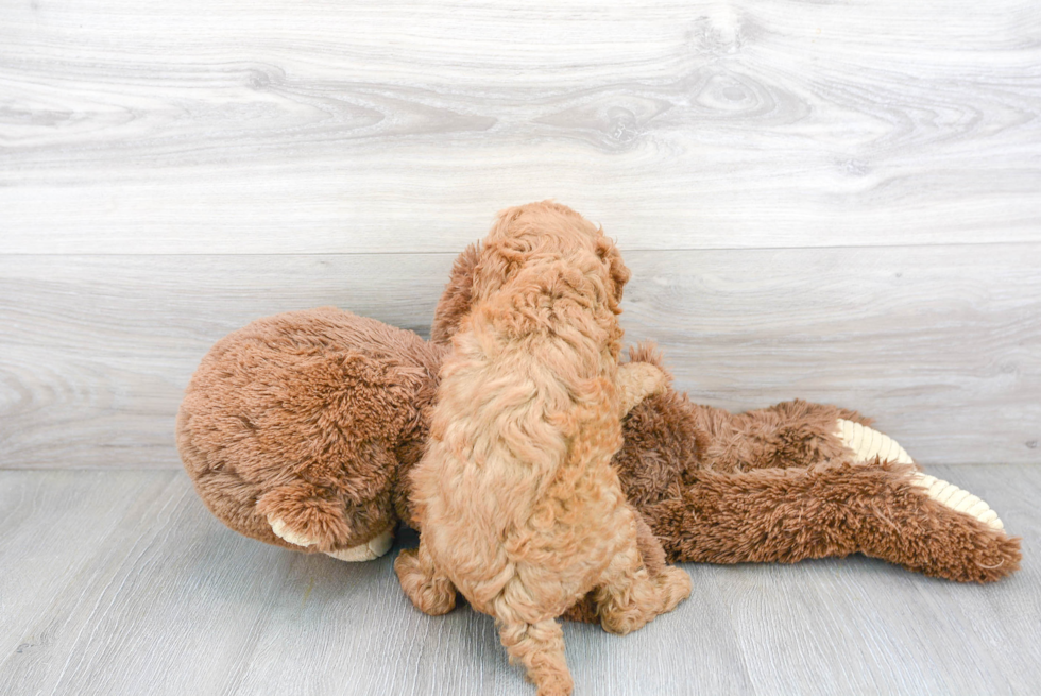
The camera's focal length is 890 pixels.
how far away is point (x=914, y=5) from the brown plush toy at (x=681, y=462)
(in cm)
About 40.0 centimetres

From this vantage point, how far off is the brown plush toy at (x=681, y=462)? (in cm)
About 69.5 centimetres

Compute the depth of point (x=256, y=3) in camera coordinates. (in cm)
About 68.9 centimetres

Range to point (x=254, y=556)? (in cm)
About 70.4 centimetres

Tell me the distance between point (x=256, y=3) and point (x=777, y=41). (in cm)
About 40.6 centimetres

